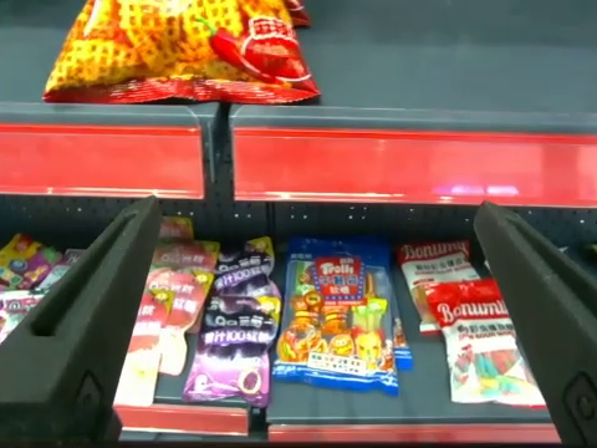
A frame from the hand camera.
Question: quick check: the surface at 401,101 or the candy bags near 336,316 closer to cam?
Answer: the surface at 401,101

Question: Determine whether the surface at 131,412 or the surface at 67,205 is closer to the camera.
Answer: the surface at 131,412

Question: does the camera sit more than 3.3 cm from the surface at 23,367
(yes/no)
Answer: yes

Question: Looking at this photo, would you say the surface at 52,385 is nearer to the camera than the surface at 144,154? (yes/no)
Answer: yes

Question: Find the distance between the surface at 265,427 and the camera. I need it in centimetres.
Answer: roughly 50.2 cm

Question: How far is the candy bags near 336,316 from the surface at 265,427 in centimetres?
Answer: roughly 16.3 cm

